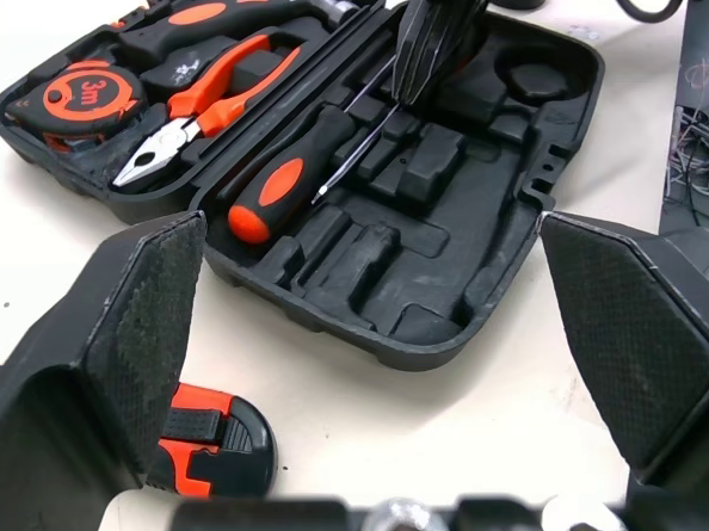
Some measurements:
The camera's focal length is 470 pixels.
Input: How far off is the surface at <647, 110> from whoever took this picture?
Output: Approximately 30.2 centimetres.
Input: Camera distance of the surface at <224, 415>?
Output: Approximately 17.6 centimetres.
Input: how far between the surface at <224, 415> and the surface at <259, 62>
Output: Approximately 21.8 centimetres.
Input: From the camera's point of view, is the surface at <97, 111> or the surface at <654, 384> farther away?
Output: The surface at <97, 111>.
